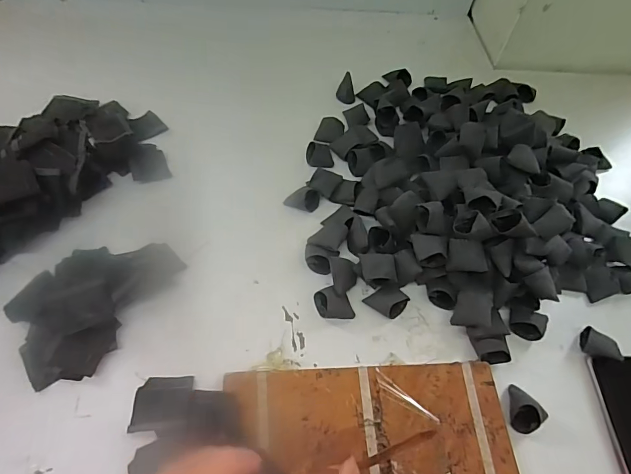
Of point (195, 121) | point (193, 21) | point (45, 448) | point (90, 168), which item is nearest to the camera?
point (45, 448)

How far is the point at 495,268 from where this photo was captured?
1.461 ft

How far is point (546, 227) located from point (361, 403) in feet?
0.909

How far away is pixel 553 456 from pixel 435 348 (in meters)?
0.147

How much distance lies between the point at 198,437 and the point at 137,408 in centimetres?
6.7

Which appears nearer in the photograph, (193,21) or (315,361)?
(315,361)

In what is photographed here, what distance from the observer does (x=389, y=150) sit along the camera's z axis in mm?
572

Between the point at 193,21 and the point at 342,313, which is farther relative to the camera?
the point at 193,21

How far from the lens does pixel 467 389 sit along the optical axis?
0.408m

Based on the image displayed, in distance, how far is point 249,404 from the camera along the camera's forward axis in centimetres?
38.3

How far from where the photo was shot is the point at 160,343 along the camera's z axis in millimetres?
416

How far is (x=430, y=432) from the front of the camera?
1.257 feet

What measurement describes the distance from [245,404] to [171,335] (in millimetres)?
109

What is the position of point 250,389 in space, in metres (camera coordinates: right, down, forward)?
(-0.063, 0.147, 0.389)

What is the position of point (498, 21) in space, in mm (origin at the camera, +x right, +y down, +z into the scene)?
(322, -378, 705)

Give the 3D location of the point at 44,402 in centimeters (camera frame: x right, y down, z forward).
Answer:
(-25.7, 15.7, 38.0)

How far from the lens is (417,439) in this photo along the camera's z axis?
379mm

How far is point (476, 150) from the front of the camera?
0.513 meters

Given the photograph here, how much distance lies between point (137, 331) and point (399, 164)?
0.370 m

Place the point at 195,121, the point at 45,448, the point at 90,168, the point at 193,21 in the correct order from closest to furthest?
the point at 45,448
the point at 90,168
the point at 195,121
the point at 193,21

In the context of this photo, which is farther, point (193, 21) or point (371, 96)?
point (193, 21)

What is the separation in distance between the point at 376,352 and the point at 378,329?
0.025m

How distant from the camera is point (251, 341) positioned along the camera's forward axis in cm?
42.7
